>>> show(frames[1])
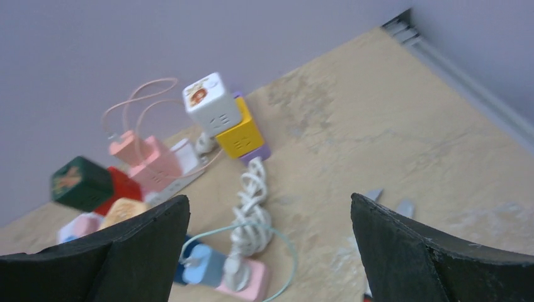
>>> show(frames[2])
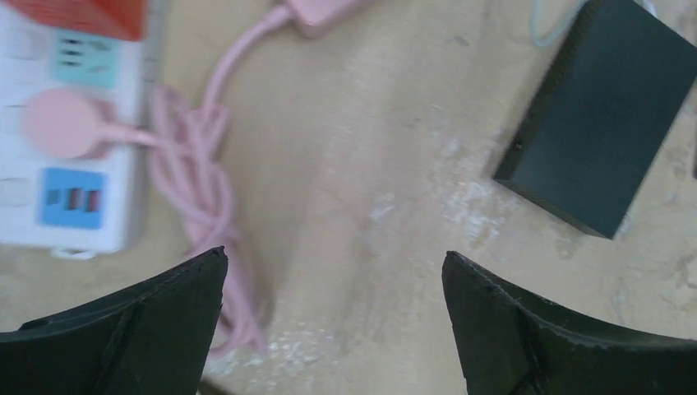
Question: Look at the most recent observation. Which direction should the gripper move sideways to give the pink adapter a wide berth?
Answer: right

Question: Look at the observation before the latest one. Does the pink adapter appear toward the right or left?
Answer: left

